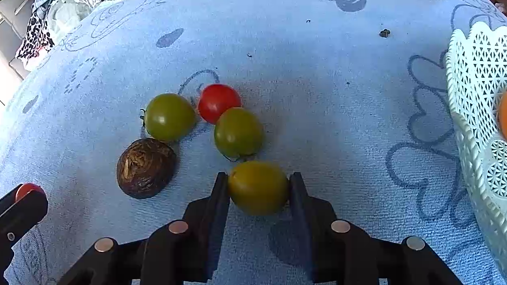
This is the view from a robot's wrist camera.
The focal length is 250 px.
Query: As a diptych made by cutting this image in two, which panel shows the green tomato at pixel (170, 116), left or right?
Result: left
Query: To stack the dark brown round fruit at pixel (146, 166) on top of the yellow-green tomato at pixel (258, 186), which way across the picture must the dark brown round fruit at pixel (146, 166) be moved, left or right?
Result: right
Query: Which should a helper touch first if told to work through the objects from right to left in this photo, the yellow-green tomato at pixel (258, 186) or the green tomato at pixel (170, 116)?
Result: the yellow-green tomato
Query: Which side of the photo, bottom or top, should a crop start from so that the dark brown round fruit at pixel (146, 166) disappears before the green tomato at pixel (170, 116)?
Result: bottom
